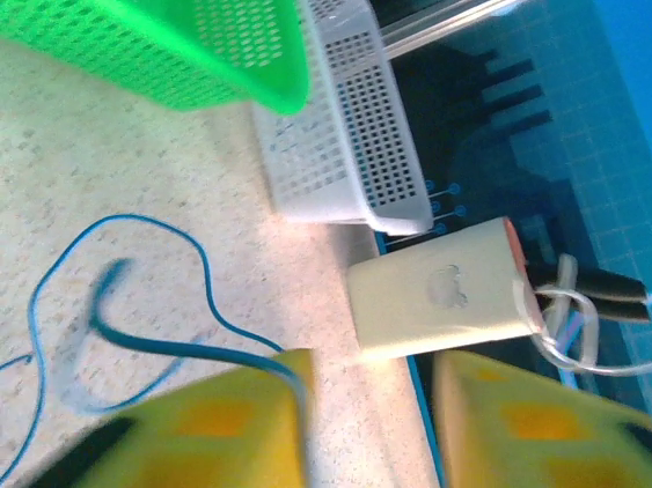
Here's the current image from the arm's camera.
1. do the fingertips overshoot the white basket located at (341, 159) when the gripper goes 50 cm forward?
Yes
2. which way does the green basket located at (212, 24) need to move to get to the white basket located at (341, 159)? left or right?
right
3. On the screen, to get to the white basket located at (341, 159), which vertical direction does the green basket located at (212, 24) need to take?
down
